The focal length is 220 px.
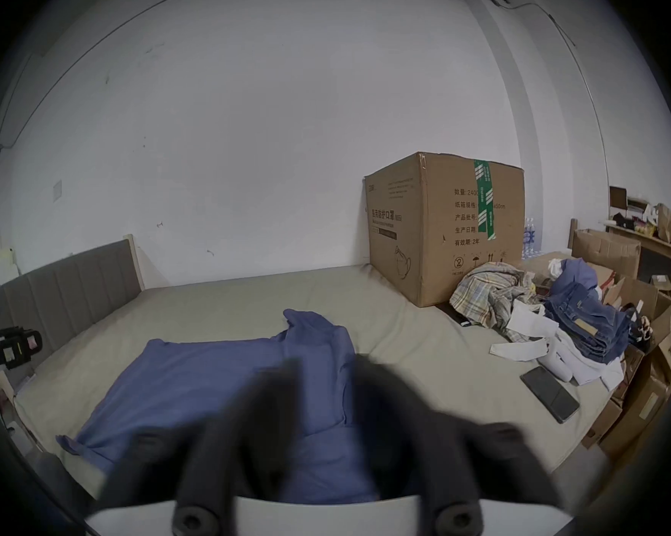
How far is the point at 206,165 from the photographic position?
38.51 inches

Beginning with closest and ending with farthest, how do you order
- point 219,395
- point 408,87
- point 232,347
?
point 219,395, point 232,347, point 408,87

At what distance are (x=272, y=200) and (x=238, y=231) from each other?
0.257 meters

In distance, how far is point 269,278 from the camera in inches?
43.67

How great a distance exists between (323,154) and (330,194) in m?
0.228

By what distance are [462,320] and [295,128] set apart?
1159 mm

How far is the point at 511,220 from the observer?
644 mm

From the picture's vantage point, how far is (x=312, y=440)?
0.266 meters

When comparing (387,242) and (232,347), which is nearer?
(232,347)

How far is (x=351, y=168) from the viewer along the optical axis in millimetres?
1094

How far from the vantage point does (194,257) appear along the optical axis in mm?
1103

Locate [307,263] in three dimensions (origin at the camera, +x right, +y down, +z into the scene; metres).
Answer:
(-0.156, -0.024, 1.208)

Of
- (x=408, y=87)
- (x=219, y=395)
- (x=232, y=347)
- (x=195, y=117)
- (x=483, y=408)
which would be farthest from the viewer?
(x=408, y=87)

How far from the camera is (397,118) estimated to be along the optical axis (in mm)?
1024

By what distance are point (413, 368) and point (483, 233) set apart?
1.744 feet

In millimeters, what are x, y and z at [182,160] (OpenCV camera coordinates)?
(-882, -619, 941)

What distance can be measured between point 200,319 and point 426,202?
859 mm

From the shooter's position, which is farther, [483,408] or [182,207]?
[182,207]

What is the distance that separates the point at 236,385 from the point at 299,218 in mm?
915

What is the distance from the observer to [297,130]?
0.996 meters

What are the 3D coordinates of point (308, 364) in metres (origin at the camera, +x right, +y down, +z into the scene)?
(-0.060, 0.217, 0.452)

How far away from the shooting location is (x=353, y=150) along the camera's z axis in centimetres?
106.5

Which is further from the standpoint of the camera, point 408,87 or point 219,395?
point 408,87
